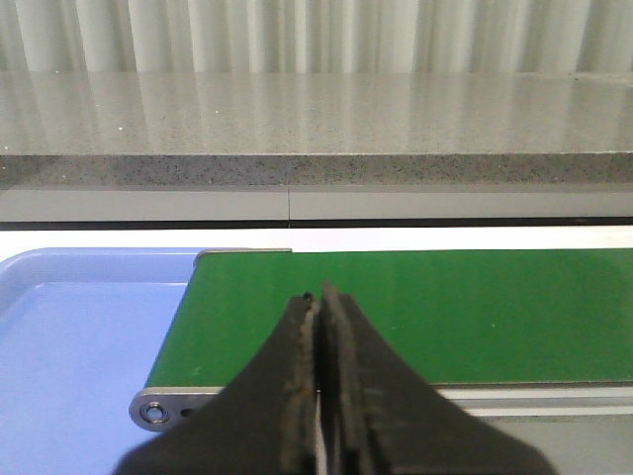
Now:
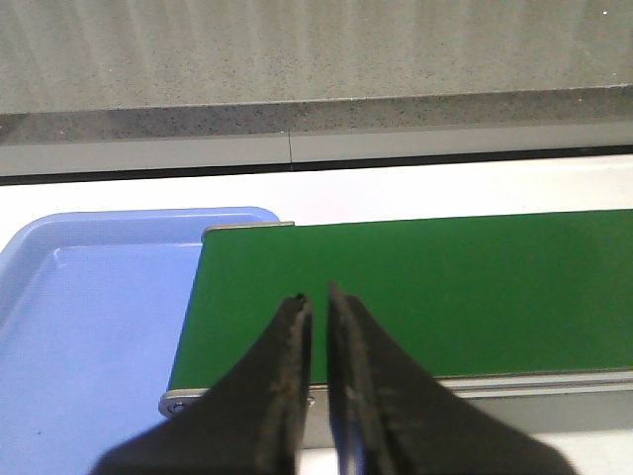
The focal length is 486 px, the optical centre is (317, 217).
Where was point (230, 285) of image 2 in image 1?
[221, 300]
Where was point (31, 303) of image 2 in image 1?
[0, 333]
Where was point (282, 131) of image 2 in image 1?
[282, 183]
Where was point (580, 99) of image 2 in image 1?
[571, 164]
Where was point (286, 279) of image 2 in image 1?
[281, 297]
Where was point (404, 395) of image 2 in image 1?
on the gripper
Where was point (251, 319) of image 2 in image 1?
[241, 330]
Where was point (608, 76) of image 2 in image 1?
[597, 146]
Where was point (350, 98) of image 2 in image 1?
[350, 154]
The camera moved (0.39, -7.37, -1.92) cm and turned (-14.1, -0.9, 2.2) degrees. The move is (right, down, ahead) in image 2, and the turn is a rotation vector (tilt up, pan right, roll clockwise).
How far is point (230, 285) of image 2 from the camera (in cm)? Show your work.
Same point in image 1: (221, 300)
Lens distortion: small
With the camera's turn undone = (221, 300) rotated by (14.1, 0.9, -2.2) degrees = (231, 183)
Shift in y = 183 - 285 = -102 px
Pixels from centre = 183 - 217 = -34 px
Depth = (focal length * move down - pixels from centre * move ahead) / shift = (486 * (-7.37) - (-34) * (-1.92)) / (-102) = (-3581.82 - 65.28) / (-102) = -3647.1 / (-102) = 35.8 cm
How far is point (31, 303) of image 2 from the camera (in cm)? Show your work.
Same point in image 1: (0, 333)
Lens distortion: small
With the camera's turn undone = (0, 333) rotated by (14.1, 0.9, -2.2) degrees = (22, 222)
Shift in y = 222 - 303 = -81 px
Pixels from centre = 222 - 217 = 5 px
Depth = (focal length * move down - pixels from centre * move ahead) / shift = (486 * (-7.37) - 5 * (-1.92)) / (-81) = (-3581.82 - (-9.6)) / (-81) = -3572.22 / (-81) = 44.1 cm
